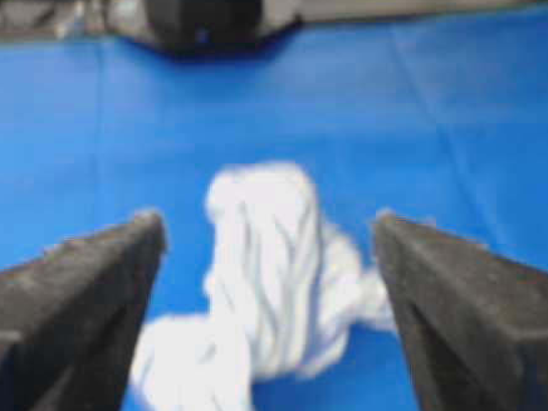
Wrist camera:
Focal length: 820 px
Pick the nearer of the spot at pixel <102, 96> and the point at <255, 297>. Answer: That's the point at <255, 297>.
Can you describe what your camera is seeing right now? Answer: A crumpled white cloth-like item lies on a creased blue covering, with two dark gripper fingers on either side of the view and a dark object at the top edge.
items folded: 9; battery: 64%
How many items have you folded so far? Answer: 9 items
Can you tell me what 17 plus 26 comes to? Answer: 43
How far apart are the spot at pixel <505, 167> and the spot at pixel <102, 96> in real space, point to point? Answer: That's roughly 350mm.
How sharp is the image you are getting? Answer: It is quite blurry, with soft edges and little fine detail.
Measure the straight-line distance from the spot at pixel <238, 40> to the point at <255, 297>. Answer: Around 395mm, point to point.
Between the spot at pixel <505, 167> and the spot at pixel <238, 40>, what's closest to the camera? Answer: I'd say the spot at pixel <505, 167>.
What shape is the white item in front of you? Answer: Irregular and crumpled
